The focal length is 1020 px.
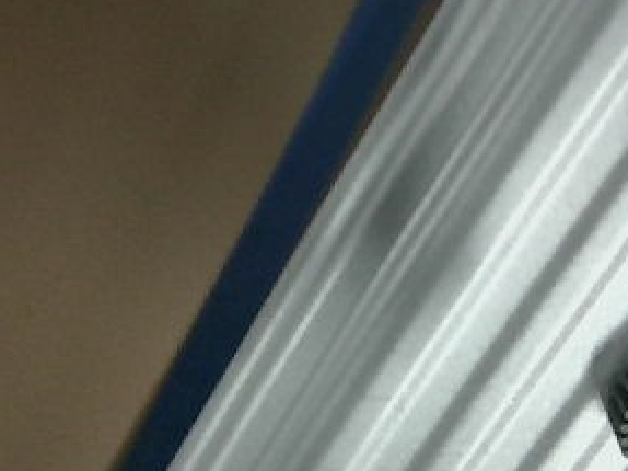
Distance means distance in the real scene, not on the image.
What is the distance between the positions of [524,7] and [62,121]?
9.1 centimetres

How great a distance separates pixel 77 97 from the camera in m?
0.203

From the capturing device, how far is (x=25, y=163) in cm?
20.8

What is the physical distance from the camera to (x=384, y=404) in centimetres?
21.6

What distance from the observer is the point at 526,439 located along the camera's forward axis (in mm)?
216

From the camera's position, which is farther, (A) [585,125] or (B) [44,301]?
(B) [44,301]

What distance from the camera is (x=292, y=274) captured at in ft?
0.687

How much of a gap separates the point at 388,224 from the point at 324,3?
4.4 cm

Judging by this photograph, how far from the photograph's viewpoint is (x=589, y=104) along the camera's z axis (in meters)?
0.193

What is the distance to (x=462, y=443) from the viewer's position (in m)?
0.217

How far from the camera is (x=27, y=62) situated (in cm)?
20.2

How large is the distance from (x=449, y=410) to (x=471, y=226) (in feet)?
0.136

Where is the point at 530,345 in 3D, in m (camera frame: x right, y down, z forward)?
(0.045, 0.023, 0.209)

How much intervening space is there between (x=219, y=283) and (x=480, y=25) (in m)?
0.074

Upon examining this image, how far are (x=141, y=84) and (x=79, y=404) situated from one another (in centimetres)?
7.1

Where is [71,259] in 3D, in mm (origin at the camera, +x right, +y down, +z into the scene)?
(-48, 5, 214)

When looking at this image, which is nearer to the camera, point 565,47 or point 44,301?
point 565,47

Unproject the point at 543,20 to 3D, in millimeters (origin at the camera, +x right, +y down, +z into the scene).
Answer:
(43, -40, 189)

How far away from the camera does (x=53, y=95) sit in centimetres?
20.4

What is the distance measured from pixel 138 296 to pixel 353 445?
2.17 inches

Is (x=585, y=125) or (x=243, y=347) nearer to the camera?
(x=585, y=125)
